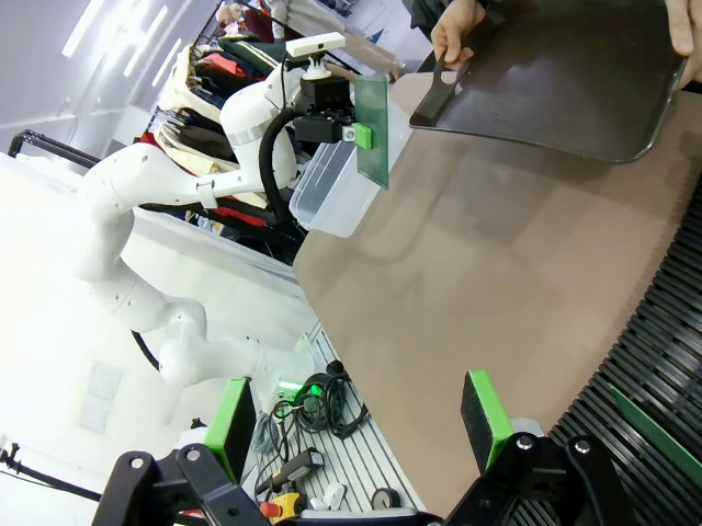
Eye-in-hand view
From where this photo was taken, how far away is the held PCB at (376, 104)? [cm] The depth of the held PCB at (376, 104) is 41.1 cm.
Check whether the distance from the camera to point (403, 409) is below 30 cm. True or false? False.
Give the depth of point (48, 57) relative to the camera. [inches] The distance from the camera to point (48, 57) is 77.8 in.
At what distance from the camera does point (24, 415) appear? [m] Point (24, 415) is at a depth of 1.829 m.
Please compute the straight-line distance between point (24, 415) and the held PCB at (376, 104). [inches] distance from point (24, 415) to the held PCB at (376, 104) is roughly 111.7 in
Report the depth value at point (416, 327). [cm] The estimated depth of point (416, 327) from the camera is 57.5 cm.
